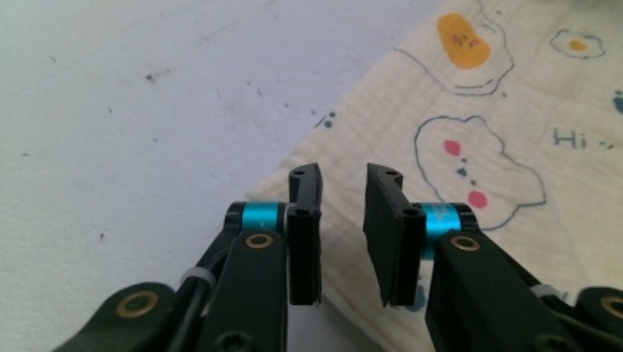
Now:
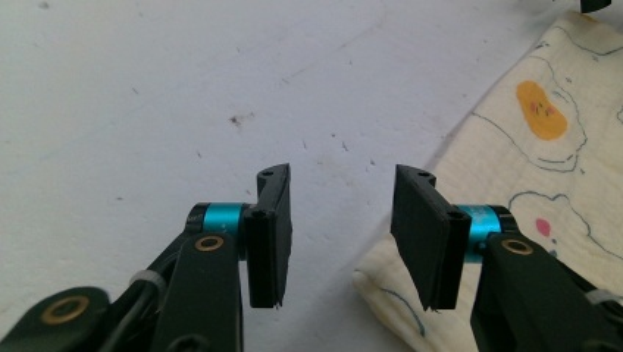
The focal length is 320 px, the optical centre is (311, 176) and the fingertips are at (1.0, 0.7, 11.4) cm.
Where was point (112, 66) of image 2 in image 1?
[31, 39]
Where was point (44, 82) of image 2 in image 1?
out of view
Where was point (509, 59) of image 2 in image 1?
out of view
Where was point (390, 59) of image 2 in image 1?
[316, 11]
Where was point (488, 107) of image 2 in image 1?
[406, 41]
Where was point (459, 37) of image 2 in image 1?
out of view
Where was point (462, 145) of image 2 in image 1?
[370, 77]
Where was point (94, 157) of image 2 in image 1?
[4, 120]
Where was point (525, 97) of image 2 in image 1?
[446, 29]
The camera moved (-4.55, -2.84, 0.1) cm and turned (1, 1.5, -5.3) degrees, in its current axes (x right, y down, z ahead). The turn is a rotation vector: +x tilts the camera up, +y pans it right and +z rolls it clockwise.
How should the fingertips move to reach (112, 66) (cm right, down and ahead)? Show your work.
Same point in image 1: (31, 39)
Lens distortion: small
Without the rotation = (31, 39) rotated by (-1, -1.5, 5.3) degrees = (32, 17)
Disparity in x = 32 - 112 = -80 px
Pixels from centre = 32 - 311 = -279 px
Depth = (focal length × move right - pixels from centre × move ahead) / disparity = (320 × (-4.55) - (-279) × 0.1) / (-80) = (-1456 - (-27.9)) / (-80) = -1428.1 / (-80) = 17.9 cm
Right of the camera ≈ -11.3 cm
Down from the camera ≈ -6.2 cm
From the fingertips = (right, down, depth) - fingertips = (-11.3, -6.2, 17.9) - (1.0, 0.7, 11.4) = (-12.3, -6.9, 6.5) cm
If I closed now, would that point be between the fingertips? no
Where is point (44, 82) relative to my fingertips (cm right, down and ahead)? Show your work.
Same point in image 1: out of view, so can't triangulate
Depth ≈ 16.8 cm
Right of the camera ≈ -14.2 cm
Down from the camera ≈ -5.0 cm
From the fingertips = (right, down, depth) - fingertips = (-14.2, -5.0, 16.8) - (1.0, 0.7, 11.4) = (-15.2, -5.7, 5.4) cm
If I closed now, would that point be between the fingertips? no
